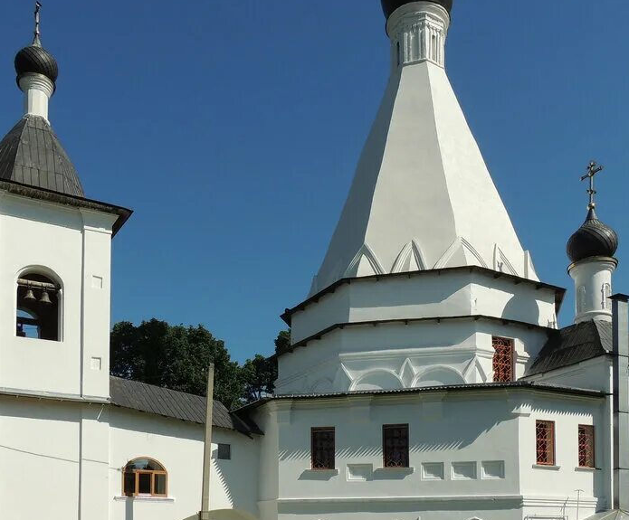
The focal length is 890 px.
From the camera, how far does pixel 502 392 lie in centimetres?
1991

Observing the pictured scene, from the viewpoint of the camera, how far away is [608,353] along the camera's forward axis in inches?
819

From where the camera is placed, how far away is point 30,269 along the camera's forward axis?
64.0 ft

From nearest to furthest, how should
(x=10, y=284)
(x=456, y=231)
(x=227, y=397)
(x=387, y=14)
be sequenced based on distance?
(x=10, y=284)
(x=456, y=231)
(x=387, y=14)
(x=227, y=397)

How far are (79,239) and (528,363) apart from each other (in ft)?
37.4

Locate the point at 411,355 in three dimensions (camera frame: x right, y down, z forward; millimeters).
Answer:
(2358, 2338, 21849)

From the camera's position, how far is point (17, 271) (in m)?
19.2

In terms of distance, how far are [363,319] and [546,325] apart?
4986 millimetres

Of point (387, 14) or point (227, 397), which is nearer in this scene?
point (387, 14)

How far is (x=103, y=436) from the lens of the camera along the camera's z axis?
1958cm

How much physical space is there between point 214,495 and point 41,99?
34.9ft

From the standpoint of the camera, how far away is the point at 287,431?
2155 centimetres

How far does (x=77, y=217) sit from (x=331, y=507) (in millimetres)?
8912

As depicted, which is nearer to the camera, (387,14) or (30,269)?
(30,269)

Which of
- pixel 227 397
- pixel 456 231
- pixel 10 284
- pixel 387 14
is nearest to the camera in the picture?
pixel 10 284

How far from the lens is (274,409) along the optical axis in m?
21.7

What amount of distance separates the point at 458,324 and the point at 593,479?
4.63 meters

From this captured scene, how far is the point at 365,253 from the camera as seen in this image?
23.3m

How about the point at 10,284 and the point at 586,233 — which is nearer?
the point at 10,284

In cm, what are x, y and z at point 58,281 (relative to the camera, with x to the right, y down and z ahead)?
(-576, 49, 1989)

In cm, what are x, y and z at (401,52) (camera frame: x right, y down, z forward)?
(263, -631, 2696)

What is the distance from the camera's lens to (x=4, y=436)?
60.3 feet

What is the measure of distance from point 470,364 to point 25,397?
1017 cm
